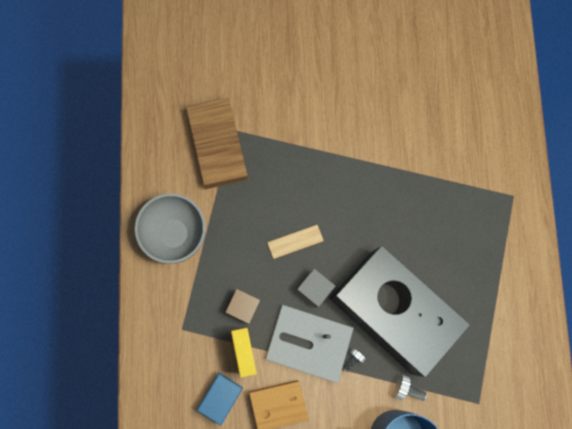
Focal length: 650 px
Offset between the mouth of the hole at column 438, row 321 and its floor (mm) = 10 mm
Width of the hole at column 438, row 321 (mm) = 10 mm
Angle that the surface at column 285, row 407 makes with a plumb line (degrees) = 90°
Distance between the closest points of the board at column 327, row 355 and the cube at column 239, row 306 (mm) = 29 mm
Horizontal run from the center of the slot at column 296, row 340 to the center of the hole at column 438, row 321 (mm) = 165 mm
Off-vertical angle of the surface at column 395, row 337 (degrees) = 90°
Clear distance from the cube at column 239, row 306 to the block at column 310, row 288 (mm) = 48 mm
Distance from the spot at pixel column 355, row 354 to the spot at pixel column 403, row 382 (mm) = 65 mm
